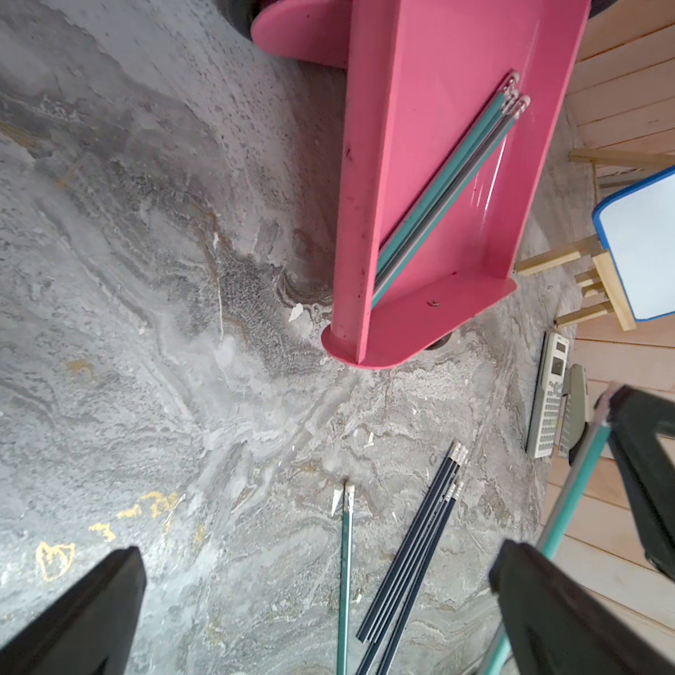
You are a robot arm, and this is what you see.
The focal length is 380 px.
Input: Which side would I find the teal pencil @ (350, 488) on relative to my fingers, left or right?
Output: right
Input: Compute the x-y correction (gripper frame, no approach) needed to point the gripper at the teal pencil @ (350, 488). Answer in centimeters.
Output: 2 cm right, then 12 cm down
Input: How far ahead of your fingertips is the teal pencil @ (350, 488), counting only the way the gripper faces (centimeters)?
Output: around 14 cm
